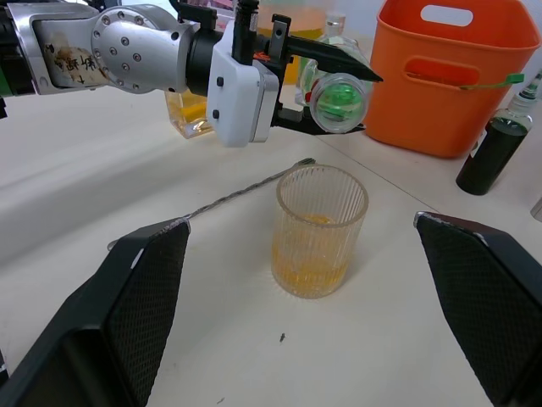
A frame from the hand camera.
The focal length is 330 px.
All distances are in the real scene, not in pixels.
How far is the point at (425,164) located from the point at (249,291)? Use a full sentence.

The Euclidean distance from the point at (425,164) to the point at (249,291) measures 291 millimeters.

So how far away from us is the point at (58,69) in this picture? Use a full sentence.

The distance between the camera and the point at (58,69) comes out to 231 millimeters.

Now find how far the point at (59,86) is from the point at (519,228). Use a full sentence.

Between the point at (519,228) and the point at (59,86), the distance is 450 millimeters.

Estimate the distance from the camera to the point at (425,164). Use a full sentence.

The estimated depth of the point at (425,164) from the camera is 430 millimeters.

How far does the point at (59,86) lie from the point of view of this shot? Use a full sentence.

The depth of the point at (59,86) is 239 millimeters.

